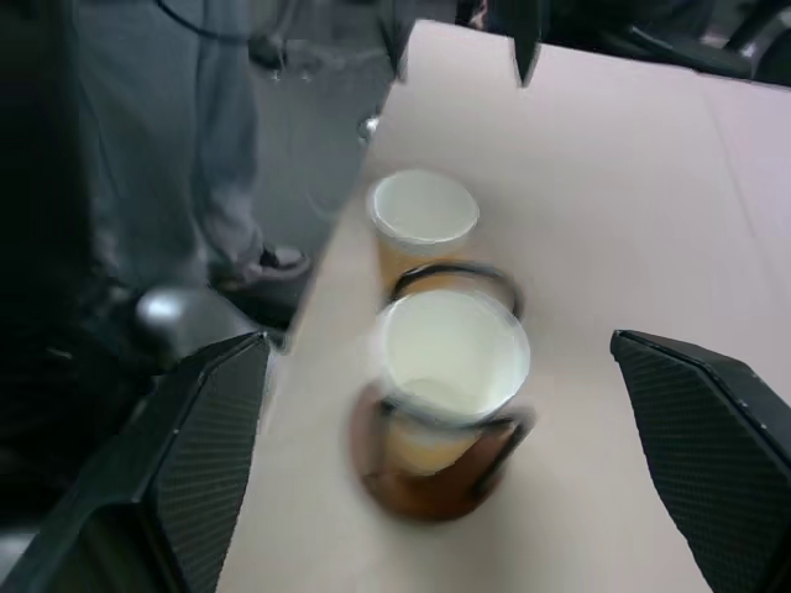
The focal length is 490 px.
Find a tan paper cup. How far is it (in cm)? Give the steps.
Pixel: (424, 215)
Opposite edges: (377, 236), (471, 196)
Size in pixels = √((471 - 377)² + (236 - 196)²) = 102 px
Physical size ≈ 7.1 cm
Depth = focal length × physical size / size in pixels = 490 × 7.1 / 102 = 34.1 cm
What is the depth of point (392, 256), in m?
0.321
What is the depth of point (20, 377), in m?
0.326
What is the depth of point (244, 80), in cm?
86.9
